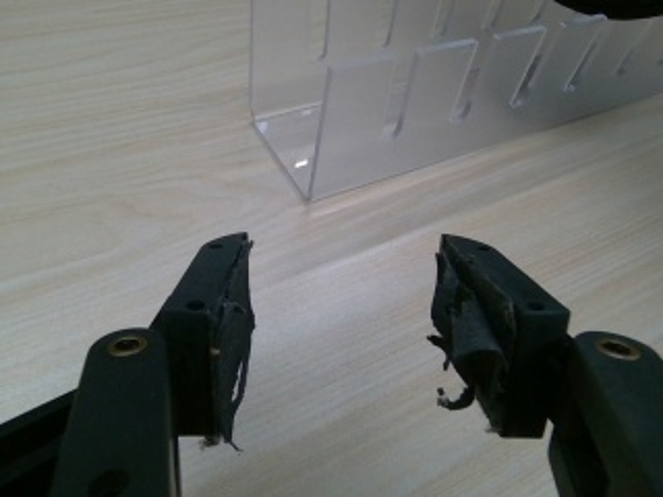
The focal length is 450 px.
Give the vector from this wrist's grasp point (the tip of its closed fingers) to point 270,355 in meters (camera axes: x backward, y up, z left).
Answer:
(-0.048, -0.031, 0.026)

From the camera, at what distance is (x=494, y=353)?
0.079 m

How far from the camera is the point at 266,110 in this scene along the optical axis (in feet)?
0.775

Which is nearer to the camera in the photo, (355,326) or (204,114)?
(355,326)

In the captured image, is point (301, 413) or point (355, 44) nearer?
point (301, 413)

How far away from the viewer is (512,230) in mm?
217

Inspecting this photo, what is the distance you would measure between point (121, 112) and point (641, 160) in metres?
0.290

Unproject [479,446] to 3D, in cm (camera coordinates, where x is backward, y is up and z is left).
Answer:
(-15.4, -6.7, -5.0)

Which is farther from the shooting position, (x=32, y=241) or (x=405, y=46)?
(x=405, y=46)

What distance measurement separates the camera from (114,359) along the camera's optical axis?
0.065m

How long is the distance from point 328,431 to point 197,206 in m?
0.111

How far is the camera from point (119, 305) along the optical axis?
165mm

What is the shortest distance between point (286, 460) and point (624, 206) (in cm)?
21.2

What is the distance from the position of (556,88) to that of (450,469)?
193mm

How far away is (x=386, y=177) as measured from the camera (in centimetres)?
22.4

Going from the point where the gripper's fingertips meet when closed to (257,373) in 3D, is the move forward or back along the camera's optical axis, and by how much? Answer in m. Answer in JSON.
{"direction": "forward", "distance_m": 0.043}

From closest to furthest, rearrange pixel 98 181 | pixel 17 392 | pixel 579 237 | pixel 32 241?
pixel 17 392
pixel 32 241
pixel 98 181
pixel 579 237

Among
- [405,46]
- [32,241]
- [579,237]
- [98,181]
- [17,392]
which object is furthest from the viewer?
[405,46]

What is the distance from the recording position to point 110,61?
0.256 m

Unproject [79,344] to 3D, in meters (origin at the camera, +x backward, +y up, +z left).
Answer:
(-0.153, -0.034, 0.089)

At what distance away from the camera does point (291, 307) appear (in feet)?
0.574

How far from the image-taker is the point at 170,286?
0.172 meters

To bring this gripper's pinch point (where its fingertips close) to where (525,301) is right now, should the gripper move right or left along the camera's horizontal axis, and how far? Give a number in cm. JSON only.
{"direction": "right", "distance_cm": 2.9}

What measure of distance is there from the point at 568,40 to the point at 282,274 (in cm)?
16.5

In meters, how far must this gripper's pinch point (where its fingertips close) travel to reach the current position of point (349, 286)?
0.072

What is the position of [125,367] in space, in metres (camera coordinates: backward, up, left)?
(-0.064, -0.017, 0.030)
